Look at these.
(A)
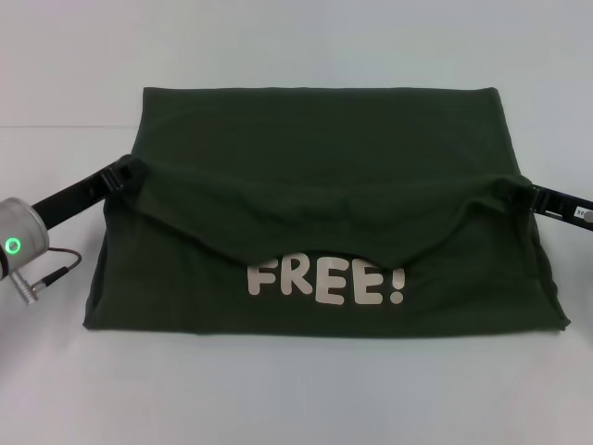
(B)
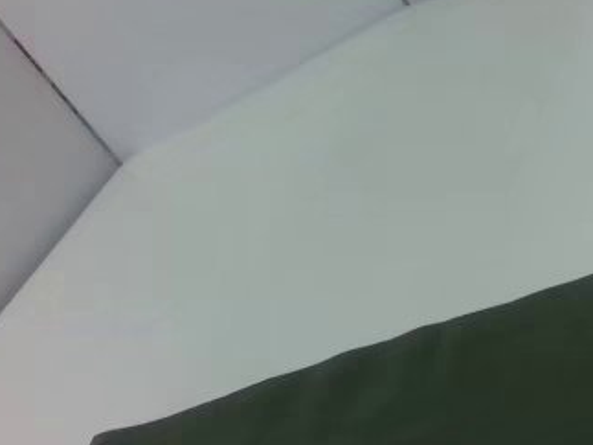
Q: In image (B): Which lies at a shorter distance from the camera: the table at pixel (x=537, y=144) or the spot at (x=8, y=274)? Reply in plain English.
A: The table at pixel (x=537, y=144) is closer to the camera.
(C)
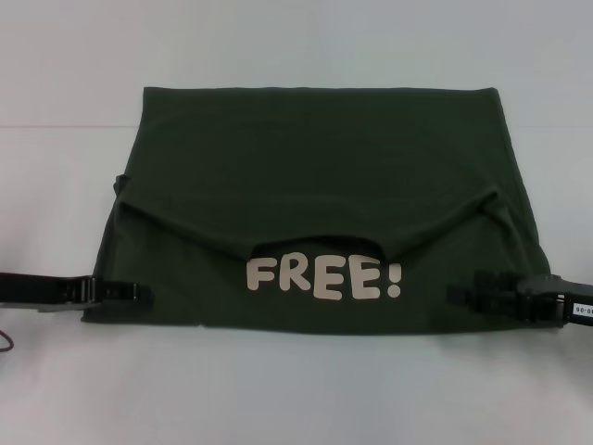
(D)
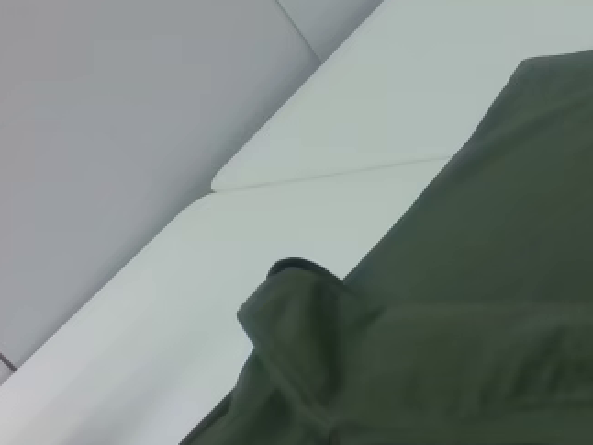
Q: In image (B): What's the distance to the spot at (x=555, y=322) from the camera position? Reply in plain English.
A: The depth is 18.2 inches.
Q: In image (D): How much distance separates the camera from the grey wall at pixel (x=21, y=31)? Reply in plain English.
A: It's 35.4 inches away.
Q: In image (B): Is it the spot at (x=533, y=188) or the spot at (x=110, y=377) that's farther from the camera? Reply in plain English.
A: My answer is the spot at (x=110, y=377).
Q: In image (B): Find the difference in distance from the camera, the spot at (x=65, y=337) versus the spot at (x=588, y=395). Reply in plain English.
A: I'd say 19.4 inches.
